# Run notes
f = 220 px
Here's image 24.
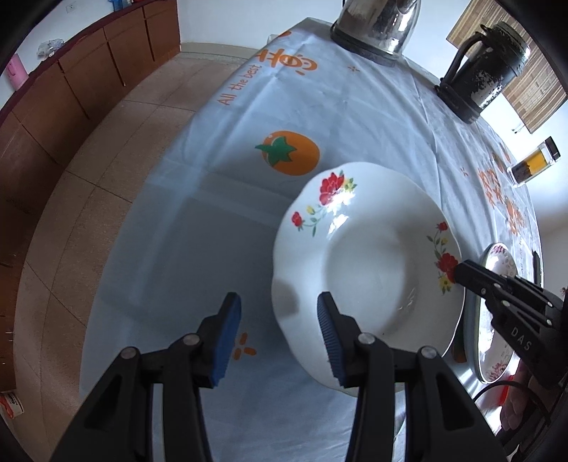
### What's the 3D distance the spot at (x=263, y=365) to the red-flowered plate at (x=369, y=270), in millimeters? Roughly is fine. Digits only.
109

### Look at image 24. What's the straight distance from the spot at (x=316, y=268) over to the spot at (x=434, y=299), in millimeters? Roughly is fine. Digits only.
119

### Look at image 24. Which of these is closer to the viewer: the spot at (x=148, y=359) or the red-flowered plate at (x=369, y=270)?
spot at (x=148, y=359)

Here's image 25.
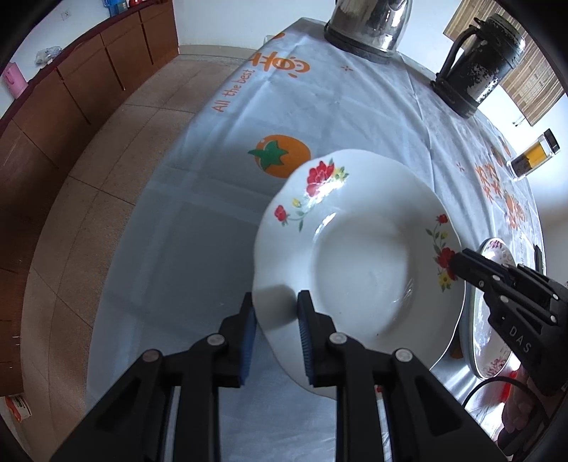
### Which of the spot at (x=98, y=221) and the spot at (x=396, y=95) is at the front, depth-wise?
spot at (x=396, y=95)

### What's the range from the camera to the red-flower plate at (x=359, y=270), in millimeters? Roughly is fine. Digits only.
153

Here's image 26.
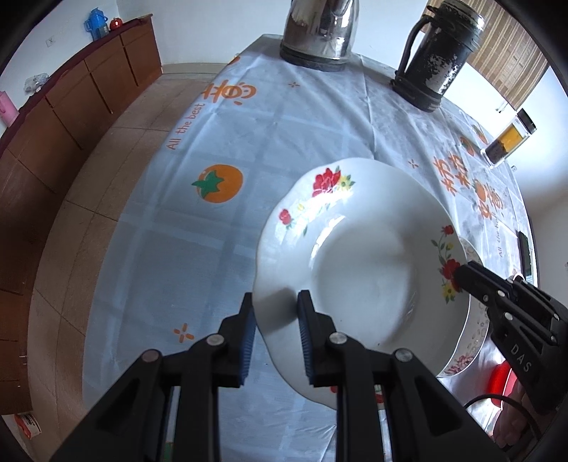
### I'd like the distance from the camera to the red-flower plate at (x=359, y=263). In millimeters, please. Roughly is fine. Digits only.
153

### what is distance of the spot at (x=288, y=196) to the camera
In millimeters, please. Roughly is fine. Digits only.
128

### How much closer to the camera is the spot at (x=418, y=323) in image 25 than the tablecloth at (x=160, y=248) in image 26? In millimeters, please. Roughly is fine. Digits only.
66

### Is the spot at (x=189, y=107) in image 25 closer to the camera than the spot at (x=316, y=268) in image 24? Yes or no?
no

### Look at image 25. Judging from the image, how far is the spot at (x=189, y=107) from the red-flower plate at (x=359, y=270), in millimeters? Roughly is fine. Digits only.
1608

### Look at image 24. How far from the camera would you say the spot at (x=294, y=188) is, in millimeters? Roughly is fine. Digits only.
177

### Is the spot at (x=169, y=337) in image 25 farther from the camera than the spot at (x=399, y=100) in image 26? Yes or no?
no

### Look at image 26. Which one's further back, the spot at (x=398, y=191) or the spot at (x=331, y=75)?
spot at (x=331, y=75)

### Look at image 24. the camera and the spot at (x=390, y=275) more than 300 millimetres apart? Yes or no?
no

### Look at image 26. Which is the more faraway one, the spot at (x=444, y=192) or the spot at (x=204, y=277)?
spot at (x=444, y=192)

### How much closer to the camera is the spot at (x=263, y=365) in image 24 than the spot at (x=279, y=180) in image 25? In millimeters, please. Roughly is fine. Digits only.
52

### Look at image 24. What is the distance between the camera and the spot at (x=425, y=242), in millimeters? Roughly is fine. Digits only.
168

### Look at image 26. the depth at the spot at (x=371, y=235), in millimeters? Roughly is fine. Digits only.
160

